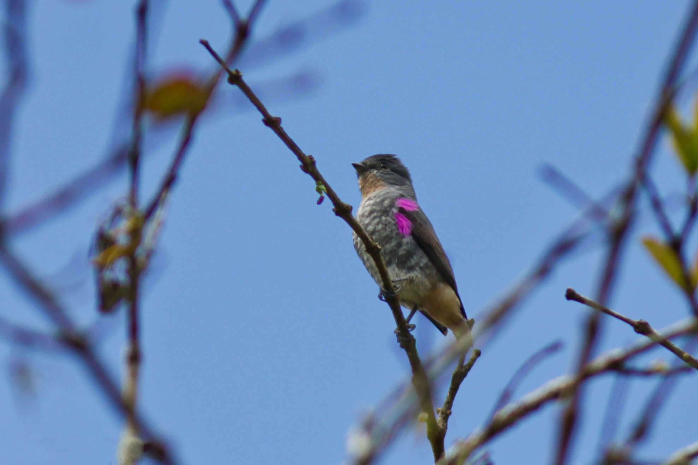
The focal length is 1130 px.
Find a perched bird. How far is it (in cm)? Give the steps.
Pixel: (406, 244)
Edges: (366, 158), (456, 337)
Size in pixels = √((456 - 366)² + (337 - 158)²) = 200 px
Physical size ≈ 8.4 cm
Depth = focal length × physical size / size in pixels = 1130 × 8.4 / 200 = 47.5 cm
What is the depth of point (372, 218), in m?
0.48
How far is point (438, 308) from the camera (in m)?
0.47
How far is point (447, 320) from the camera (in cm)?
47.3
